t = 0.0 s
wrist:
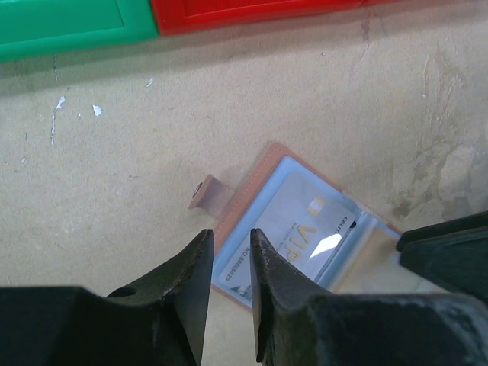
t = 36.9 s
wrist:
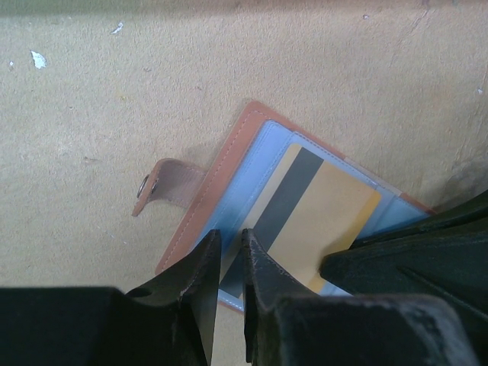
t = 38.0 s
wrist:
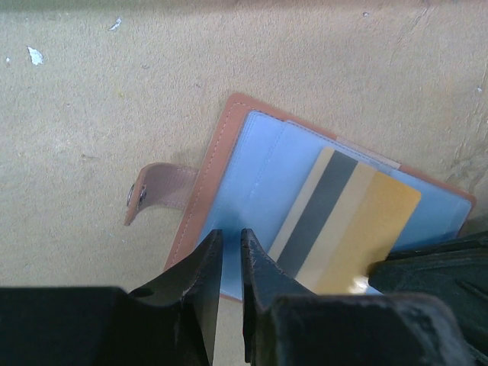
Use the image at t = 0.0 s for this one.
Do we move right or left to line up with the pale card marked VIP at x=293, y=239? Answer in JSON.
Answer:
{"estimate": "right"}
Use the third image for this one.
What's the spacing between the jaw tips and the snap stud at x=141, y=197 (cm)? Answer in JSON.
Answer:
{"estimate_cm": 4.8}
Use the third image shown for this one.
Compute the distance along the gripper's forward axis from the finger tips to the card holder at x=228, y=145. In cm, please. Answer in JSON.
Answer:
{"estimate_cm": 3.1}
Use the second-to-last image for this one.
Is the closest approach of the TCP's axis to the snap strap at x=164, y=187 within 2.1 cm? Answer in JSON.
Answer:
{"estimate": false}
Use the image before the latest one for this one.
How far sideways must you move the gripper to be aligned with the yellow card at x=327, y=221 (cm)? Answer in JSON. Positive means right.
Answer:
{"right_cm": 4.9}
